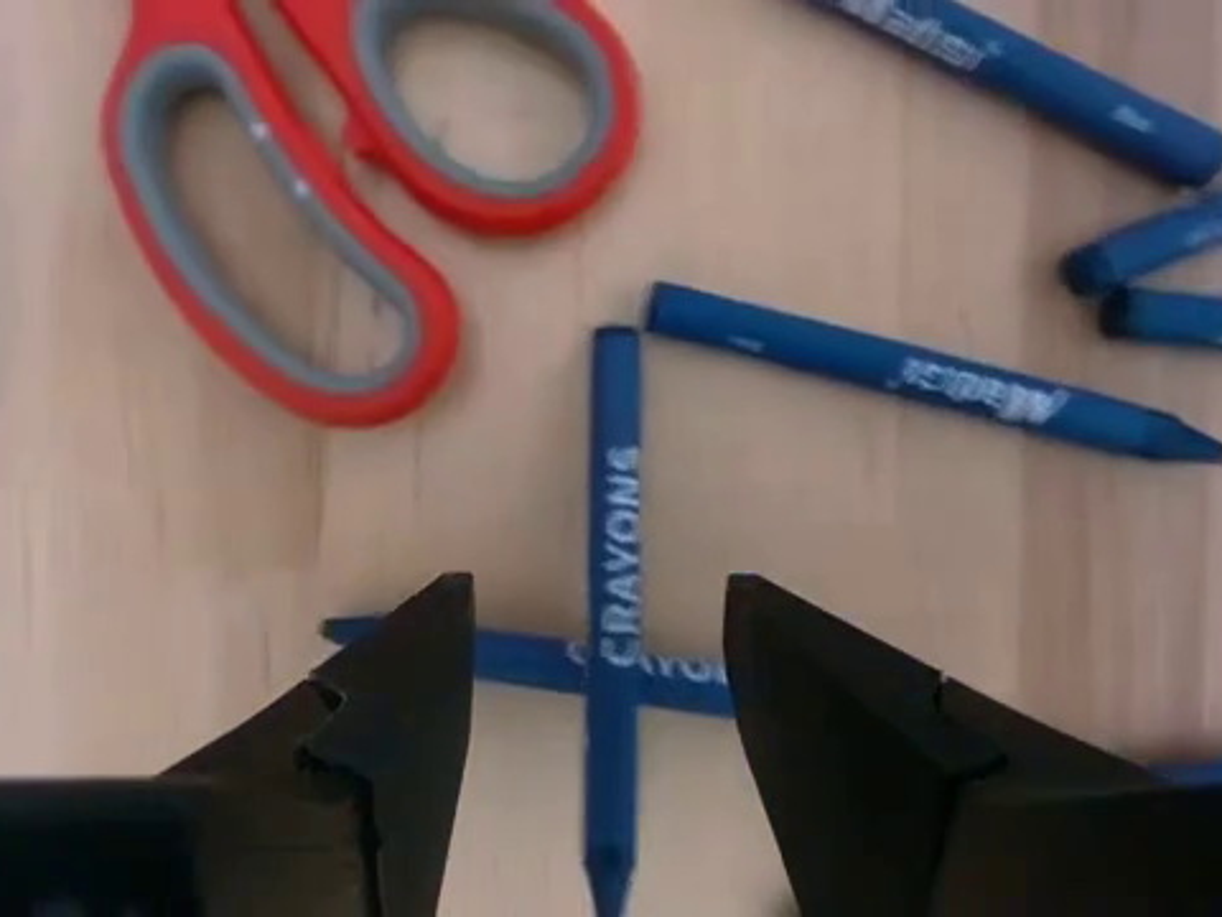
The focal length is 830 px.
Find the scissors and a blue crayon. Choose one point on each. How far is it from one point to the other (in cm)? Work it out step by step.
Scissors: pixel (194, 52), depth ≈ 12.6 cm
Blue crayon: pixel (1050, 408), depth ≈ 12.0 cm
Offset in the image plane ≈ 13.9 cm
Depth offset = 12.6 − 12.0 = 0.6 cm
Distance = √(offset in the image plane² + depth offset²) = √(13.9² + 0.6²) = 13.9 cm
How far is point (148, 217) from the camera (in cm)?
12.5
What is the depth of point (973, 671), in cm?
12.6
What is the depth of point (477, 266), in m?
0.130
